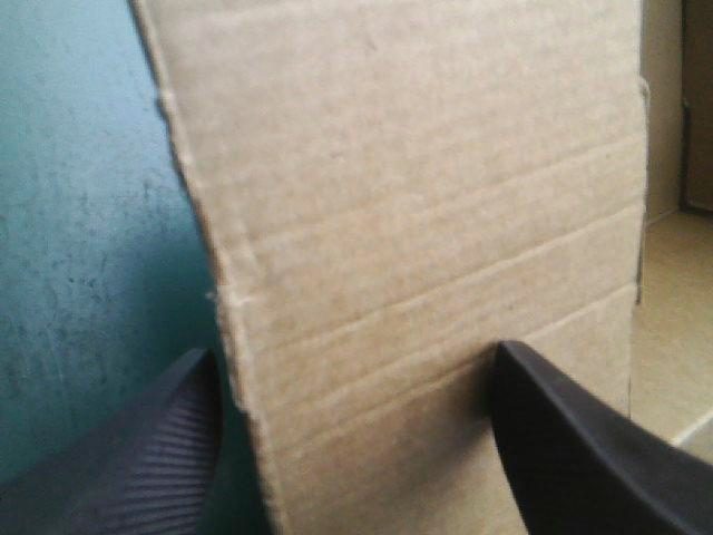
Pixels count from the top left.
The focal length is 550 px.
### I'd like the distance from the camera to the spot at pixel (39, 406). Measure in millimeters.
271 mm

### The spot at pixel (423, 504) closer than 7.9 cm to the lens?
no

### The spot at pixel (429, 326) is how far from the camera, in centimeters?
11.0 cm

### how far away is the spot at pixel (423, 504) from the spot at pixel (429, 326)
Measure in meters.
0.041 m

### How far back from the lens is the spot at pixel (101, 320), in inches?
11.4 in

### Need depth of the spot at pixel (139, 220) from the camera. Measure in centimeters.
31.1 cm

